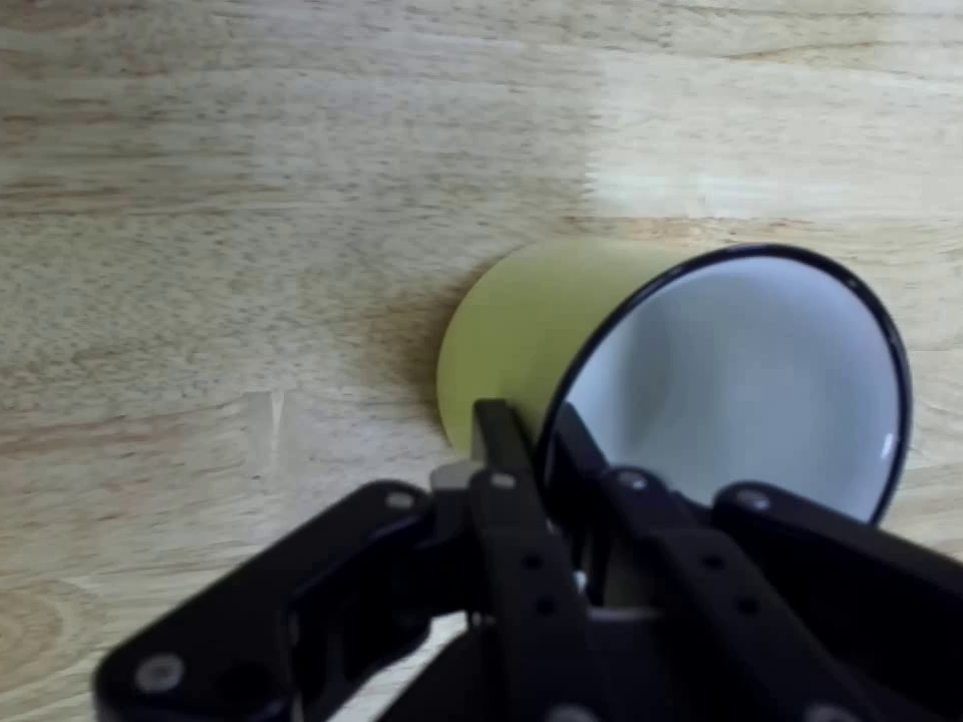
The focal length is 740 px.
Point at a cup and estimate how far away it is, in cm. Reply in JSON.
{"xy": [719, 354], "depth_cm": 22.6}
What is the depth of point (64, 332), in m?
0.20
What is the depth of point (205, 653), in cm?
8.7
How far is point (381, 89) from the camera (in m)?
0.21
